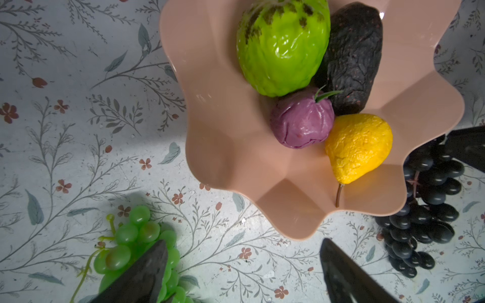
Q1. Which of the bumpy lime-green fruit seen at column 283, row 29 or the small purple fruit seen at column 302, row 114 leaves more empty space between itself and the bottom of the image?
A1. the bumpy lime-green fruit

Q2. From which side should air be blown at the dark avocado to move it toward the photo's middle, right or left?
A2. right

